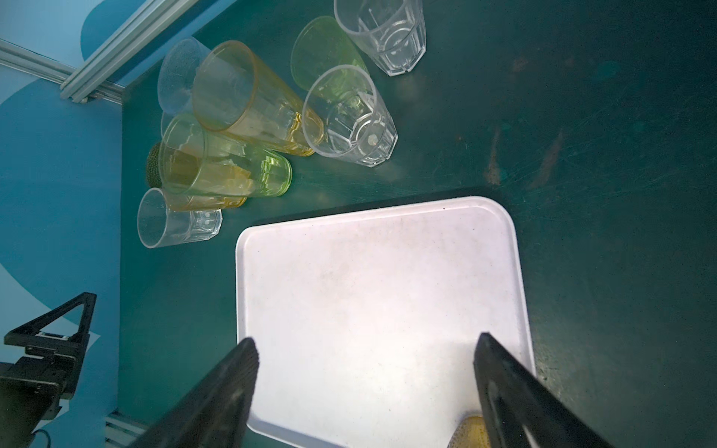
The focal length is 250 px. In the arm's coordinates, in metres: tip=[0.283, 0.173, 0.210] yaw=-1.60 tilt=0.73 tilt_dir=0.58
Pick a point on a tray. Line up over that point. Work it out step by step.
Tray: at (372, 294)
Where the gripper would land: (440, 276)
Gap right in the image ≈ -0.080 m
Gap up in the image ≈ -0.025 m
Image right, in the arm's axes = (cos(yaw), sin(yaw)) = (cos(-1.60), sin(-1.60)) = (-0.029, -1.000)
Image up, in the arm's axes = (-sin(yaw), cos(yaw)) = (1.000, -0.029)
Move = gap right * image right + gap up * image up = -0.080 * (-0.029, -1.000) + (-0.025) * (1.000, -0.029) = (-0.023, 0.081) m
Target = tip + move = (0.283, 0.173) + (-0.023, 0.081) = (0.260, 0.254) m
Distance to move = sqrt((-0.023)^2 + 0.081^2) = 0.084 m
Lined up already (within 0.02 m)? 0.084 >= 0.02, so no
